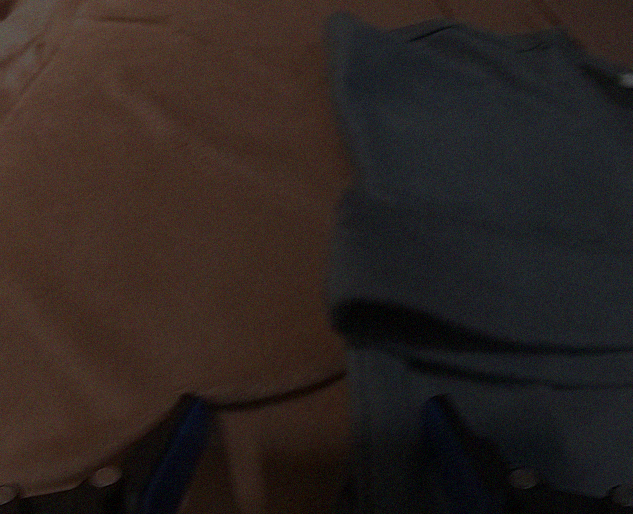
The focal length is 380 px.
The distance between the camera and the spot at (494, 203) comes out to 14.8 centimetres.
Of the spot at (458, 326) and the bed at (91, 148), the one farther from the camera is the bed at (91, 148).
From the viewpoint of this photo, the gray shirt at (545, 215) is 14.8 centimetres away.
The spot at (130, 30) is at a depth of 21.5 centimetres.
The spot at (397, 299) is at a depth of 10.9 centimetres.
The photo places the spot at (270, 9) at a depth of 22.5 centimetres.
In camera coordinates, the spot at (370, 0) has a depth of 23.8 centimetres.
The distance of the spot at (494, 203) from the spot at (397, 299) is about 7.3 centimetres.
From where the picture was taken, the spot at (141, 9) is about 22.7 centimetres away.
